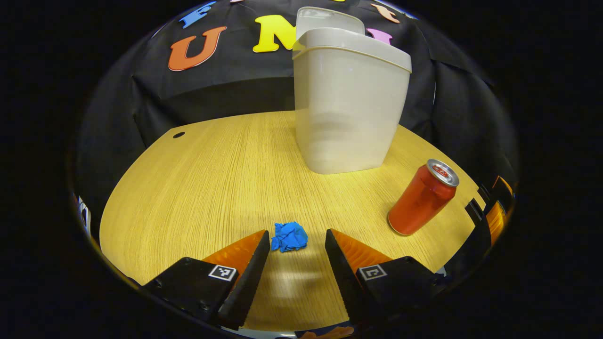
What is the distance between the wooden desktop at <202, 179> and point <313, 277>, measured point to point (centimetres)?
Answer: A string stretched from the wooden desktop at <202, 179> to point <313, 277> would measure 24.8cm.
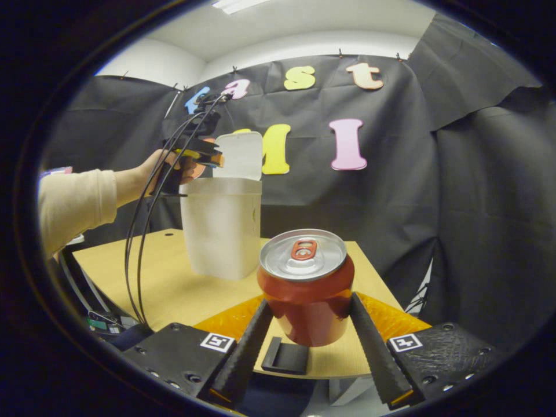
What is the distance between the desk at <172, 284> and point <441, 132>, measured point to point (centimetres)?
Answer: A string stretched from the desk at <172, 284> to point <441, 132> would measure 118.6cm.
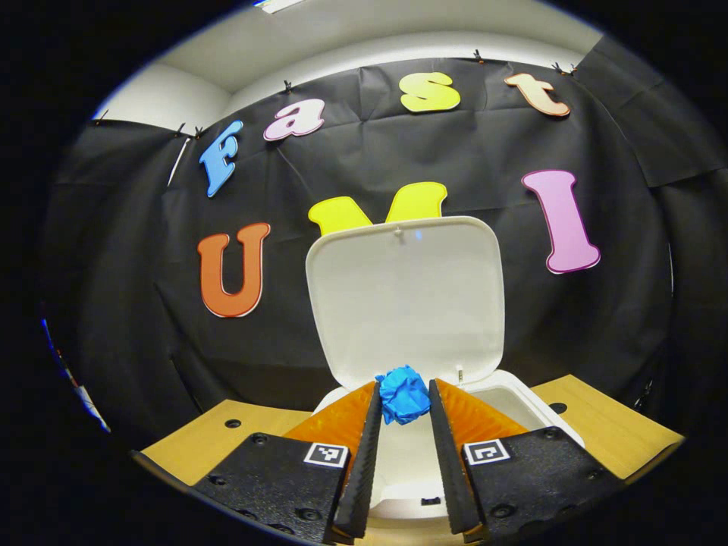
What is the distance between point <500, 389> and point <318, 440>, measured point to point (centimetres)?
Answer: A string stretched from point <500, 389> to point <318, 440> would measure 17.3cm.
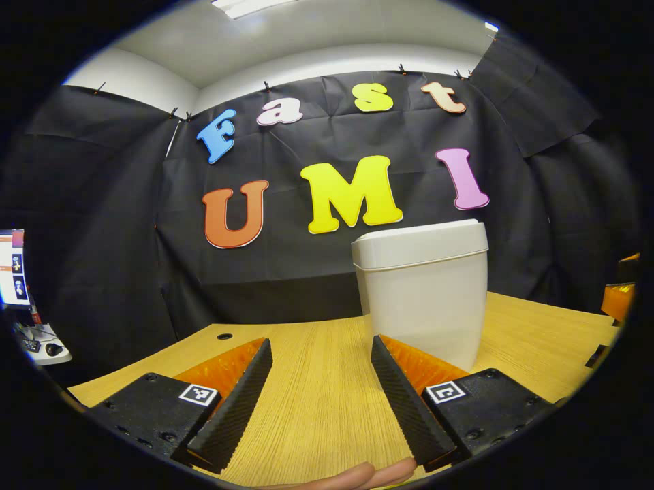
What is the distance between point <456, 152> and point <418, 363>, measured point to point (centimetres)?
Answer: A string stretched from point <456, 152> to point <418, 363> would measure 94.1cm.
